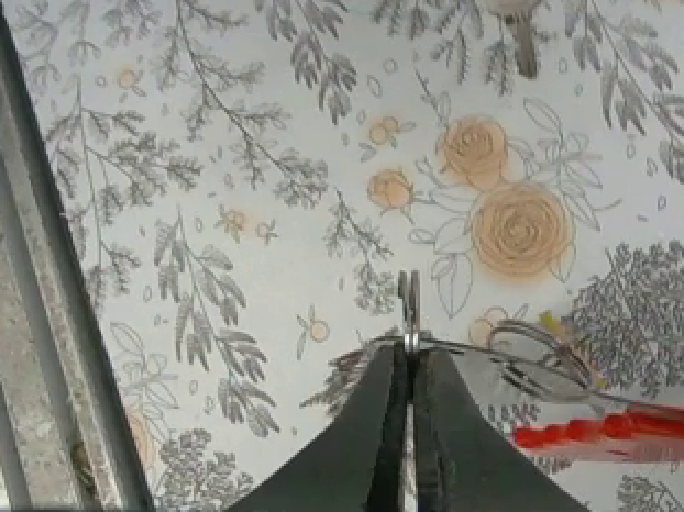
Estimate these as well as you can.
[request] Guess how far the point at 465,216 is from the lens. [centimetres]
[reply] The point at 465,216 sits about 34.7cm away.
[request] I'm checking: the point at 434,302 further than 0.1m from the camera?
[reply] Yep.
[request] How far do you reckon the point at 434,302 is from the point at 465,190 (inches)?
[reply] Roughly 1.9in in a straight line.
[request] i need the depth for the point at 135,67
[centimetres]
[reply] 41.7cm from the camera.
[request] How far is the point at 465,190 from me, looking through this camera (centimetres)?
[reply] 35.0cm, roughly.
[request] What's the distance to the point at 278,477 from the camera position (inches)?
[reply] 3.6in or so.
